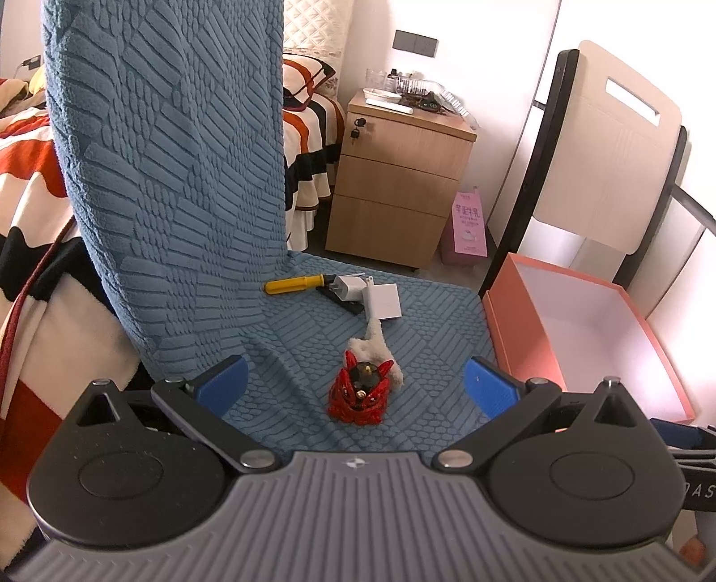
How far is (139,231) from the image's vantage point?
20.2 cm

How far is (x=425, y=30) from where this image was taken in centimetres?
105.3

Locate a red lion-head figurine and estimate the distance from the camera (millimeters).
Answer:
(358, 394), 334 millimeters

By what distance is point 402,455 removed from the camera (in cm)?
6.1

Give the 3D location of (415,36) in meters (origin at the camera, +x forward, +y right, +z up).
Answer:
(1.077, 0.223, 0.984)

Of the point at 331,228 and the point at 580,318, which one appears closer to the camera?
the point at 580,318

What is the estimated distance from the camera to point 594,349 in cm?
54.4

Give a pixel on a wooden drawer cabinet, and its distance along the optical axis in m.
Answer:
(398, 179), 1.050 m

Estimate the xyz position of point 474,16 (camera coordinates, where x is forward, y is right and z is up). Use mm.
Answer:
(980, 463, 1071)

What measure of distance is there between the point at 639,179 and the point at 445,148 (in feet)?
2.047

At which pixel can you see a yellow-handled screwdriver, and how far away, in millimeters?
[293, 284], 522 millimeters

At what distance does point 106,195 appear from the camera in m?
0.161

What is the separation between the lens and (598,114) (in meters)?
0.396

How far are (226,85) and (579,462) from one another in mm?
377

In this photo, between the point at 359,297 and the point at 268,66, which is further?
the point at 359,297

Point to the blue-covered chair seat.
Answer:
[425,323]

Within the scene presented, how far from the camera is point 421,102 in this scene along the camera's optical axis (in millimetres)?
1039

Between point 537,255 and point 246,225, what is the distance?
1.018m

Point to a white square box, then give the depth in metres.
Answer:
(385, 302), 0.498 metres

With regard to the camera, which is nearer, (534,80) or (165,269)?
(165,269)

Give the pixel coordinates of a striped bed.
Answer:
[27, 188]

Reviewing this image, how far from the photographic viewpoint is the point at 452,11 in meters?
0.984

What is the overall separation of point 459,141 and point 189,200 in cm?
88.9
